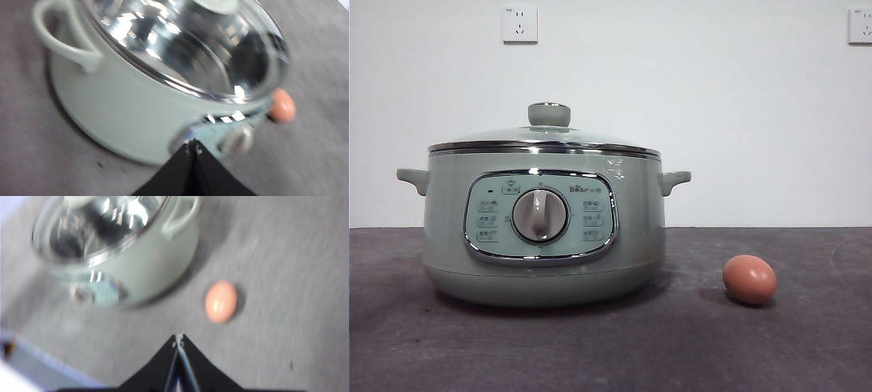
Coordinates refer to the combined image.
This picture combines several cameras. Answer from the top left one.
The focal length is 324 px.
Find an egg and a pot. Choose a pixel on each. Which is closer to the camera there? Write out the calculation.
Egg: at (283, 105), depth ≈ 50.0 cm
Pot: at (123, 101), depth ≈ 27.5 cm
Depths: 27.5 < 50.0
Answer: pot
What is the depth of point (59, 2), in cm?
28.6
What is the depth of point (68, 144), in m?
0.333
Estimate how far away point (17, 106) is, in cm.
33.4
